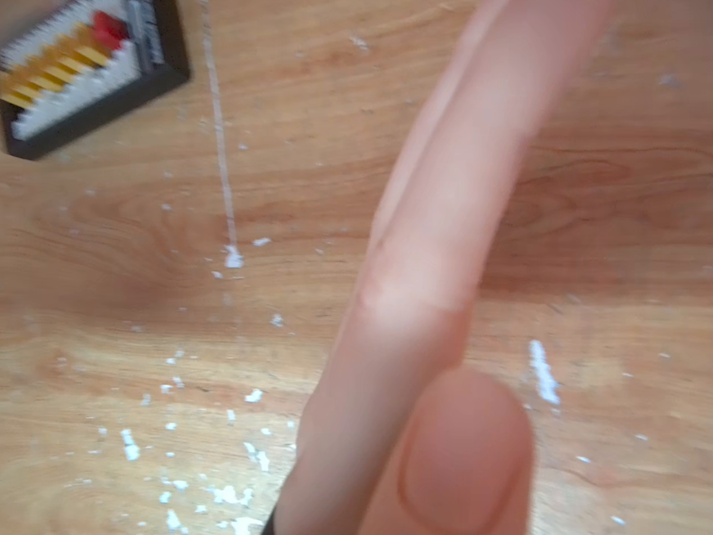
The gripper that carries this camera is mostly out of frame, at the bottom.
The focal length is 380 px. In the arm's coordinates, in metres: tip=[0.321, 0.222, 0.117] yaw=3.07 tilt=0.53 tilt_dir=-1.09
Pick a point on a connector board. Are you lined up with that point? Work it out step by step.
Connector board: pixel (100, 57)
Going straight down, the gripper lands at: (416, 397)
Gap right in the picture ≈ -0.190 m
Gap up in the picture ≈ 0.182 m
Picture right, in the arm's axes = (cos(yaw), sin(yaw)) = (cos(3.07), sin(3.07)) = (-0.997, 0.072)
Picture up, in the arm's axes = (-sin(yaw), cos(yaw)) = (-0.072, -0.997)
Move = gap right × picture right + gap up × picture up = -0.190 × (-0.997, 0.072) + 0.182 × (-0.072, -0.997) = (0.176, -0.195) m
Goal = tip + move = (0.321, 0.222) + (0.176, -0.195) = (0.497, 0.027) m
Distance to move = √(0.176² + (-0.195)²) = 0.263 m
Lined up (within 0.02 m)? 0.263 ≥ 0.02, so no
